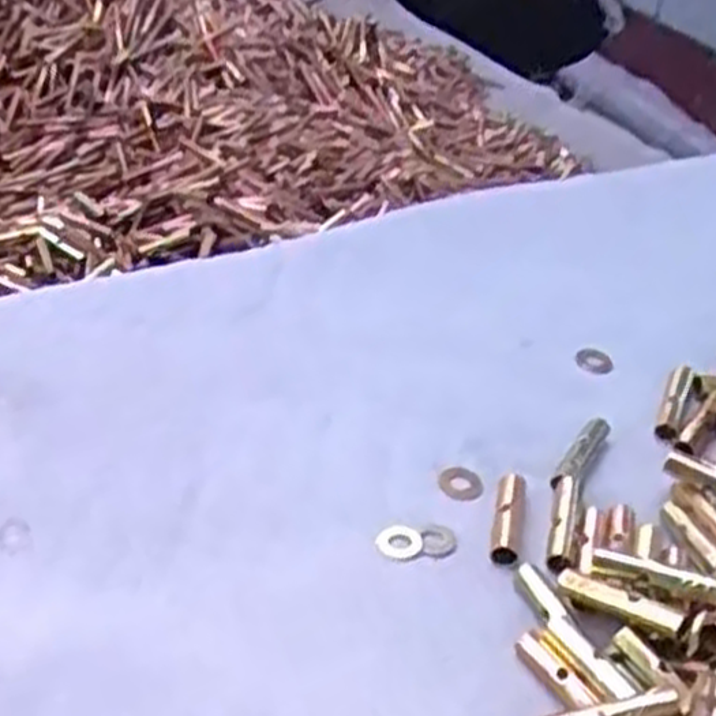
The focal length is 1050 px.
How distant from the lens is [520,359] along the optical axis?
0.482 m

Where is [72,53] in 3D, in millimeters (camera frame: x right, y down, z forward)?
(-281, -300, 1034)

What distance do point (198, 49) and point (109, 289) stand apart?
608 millimetres

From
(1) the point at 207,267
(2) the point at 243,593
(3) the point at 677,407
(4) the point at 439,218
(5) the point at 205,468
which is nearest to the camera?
(2) the point at 243,593

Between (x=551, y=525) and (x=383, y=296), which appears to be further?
(x=383, y=296)

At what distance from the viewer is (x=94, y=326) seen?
1.500 ft

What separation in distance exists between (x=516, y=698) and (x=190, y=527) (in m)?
0.128

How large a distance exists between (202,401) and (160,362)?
0.027m

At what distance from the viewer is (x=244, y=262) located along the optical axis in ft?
1.700

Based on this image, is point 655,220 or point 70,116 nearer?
point 655,220

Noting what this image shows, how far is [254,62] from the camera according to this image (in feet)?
3.440

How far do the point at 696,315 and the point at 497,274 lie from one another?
99 mm

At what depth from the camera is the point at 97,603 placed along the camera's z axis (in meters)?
0.340

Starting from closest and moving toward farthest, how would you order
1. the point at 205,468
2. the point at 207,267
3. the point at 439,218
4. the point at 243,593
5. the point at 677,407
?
the point at 243,593, the point at 205,468, the point at 677,407, the point at 207,267, the point at 439,218

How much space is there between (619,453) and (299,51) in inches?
30.66

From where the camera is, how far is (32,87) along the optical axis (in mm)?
1030

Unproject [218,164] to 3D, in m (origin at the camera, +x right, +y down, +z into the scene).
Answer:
(-0.114, -0.158, 0.860)

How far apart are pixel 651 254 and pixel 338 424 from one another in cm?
22.9

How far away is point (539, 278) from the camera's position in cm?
53.3

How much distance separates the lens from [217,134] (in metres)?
0.922

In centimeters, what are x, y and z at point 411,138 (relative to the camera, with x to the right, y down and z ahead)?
(5.2, -21.5, 104.5)

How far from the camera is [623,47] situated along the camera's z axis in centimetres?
239.9
